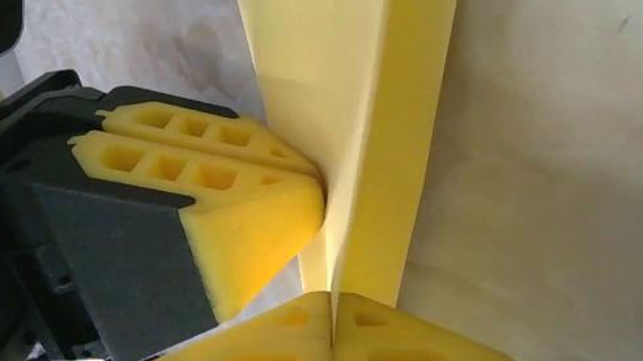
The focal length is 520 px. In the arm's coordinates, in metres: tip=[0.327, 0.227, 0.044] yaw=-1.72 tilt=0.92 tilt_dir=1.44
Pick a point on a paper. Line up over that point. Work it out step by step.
Paper: pixel (346, 25)
Going straight down, the gripper lands at: (449, 246)
Gap right in the image ~ -0.029 m
Gap up in the image ~ 0.043 m
Image right, in the arm's axes = (cos(yaw), sin(yaw)) = (cos(-1.72), sin(-1.72)) = (-0.149, -0.989)
Image up, in the arm's axes = (-sin(yaw), cos(yaw)) = (0.989, -0.149)
Move = gap right * image right + gap up * image up = -0.029 * (-0.149, -0.989) + 0.043 * (0.989, -0.149) = (0.047, 0.022) m
New position = tip + move = (0.327, 0.227) + (0.047, 0.022) = (0.374, 0.249) m
Length of the move = sqrt(0.047**2 + 0.022**2) = 0.052 m
Already lined up (within 0.02 m)? 0.052 >= 0.02, so no
